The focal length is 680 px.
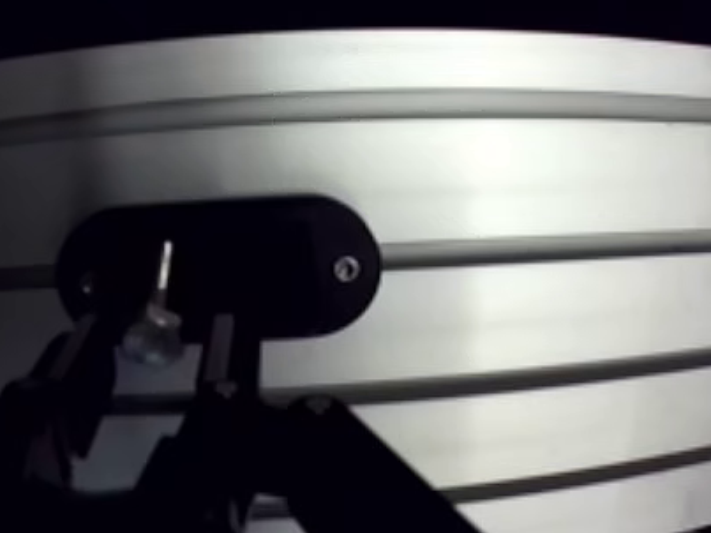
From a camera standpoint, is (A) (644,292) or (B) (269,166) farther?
(A) (644,292)

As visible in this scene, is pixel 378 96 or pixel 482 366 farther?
pixel 482 366

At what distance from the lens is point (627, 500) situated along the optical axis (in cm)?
27.2

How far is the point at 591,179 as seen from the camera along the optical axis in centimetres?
22.5

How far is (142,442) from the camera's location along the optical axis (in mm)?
233

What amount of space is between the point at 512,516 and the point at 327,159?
16.6 cm

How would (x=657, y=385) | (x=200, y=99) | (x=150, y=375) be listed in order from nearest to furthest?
(x=200, y=99) → (x=150, y=375) → (x=657, y=385)

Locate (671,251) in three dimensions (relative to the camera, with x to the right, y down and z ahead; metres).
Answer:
(0.122, -0.006, 0.240)

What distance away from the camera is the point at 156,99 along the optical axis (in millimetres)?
198

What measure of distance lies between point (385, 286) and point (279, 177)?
0.051m

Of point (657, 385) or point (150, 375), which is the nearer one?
point (150, 375)

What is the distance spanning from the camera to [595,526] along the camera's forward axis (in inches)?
10.77

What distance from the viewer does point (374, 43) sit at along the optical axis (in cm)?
20.2

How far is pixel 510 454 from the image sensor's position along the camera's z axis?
254mm

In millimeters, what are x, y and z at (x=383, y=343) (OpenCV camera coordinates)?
(10, 26, 232)

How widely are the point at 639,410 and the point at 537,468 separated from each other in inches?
1.93

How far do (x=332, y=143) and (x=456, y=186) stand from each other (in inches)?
1.68

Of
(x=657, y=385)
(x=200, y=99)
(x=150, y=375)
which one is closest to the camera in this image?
(x=200, y=99)

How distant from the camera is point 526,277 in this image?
23.2 cm

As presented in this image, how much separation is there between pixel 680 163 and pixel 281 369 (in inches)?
6.43

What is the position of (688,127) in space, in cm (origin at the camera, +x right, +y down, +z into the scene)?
(12.4, -5.0, 22.4)

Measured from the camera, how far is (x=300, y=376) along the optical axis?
23.2 centimetres

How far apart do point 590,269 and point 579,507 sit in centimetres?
10.8
